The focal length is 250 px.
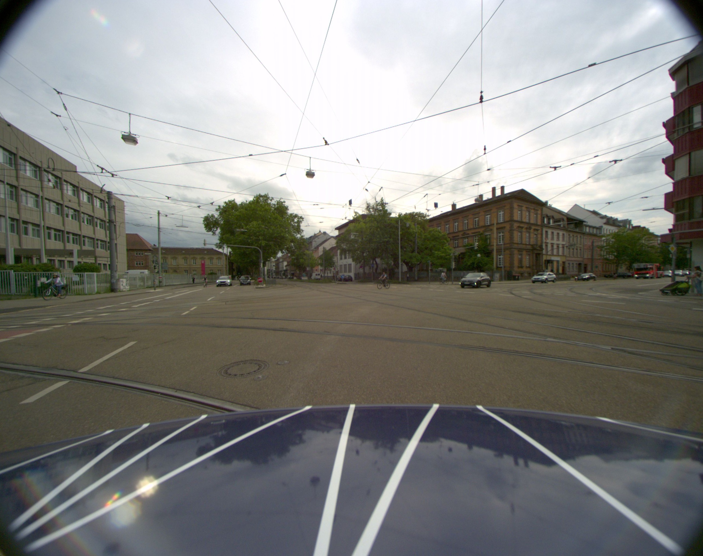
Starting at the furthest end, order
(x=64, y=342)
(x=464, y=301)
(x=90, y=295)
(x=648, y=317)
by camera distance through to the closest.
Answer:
1. (x=90, y=295)
2. (x=464, y=301)
3. (x=648, y=317)
4. (x=64, y=342)

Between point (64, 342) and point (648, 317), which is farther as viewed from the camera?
point (648, 317)

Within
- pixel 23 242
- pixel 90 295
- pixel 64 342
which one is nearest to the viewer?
pixel 64 342

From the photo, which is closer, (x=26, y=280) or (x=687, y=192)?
(x=687, y=192)

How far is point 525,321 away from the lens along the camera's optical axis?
764 centimetres

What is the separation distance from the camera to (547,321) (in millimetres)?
7535

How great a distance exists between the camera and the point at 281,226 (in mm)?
44541

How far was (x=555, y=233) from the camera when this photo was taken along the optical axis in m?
53.3

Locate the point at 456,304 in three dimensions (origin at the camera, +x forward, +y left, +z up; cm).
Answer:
(1165, -490, -110)

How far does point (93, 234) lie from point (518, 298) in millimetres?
74934

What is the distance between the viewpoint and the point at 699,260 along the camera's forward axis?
604 inches

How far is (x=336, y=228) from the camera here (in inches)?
2889

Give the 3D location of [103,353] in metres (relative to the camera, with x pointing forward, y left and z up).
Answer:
(5.37, 5.43, -1.58)

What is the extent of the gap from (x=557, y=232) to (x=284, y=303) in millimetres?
63491

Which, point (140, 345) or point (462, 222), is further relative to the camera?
point (462, 222)

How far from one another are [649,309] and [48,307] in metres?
27.9

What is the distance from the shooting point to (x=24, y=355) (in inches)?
207

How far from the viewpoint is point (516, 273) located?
44.2 m

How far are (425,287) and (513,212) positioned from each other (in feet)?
107

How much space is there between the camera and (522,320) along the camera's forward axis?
7758 millimetres

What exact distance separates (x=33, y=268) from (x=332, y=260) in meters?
51.8

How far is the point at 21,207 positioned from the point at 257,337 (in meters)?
54.7

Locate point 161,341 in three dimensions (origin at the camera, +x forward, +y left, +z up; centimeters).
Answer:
(629, 487, -154)
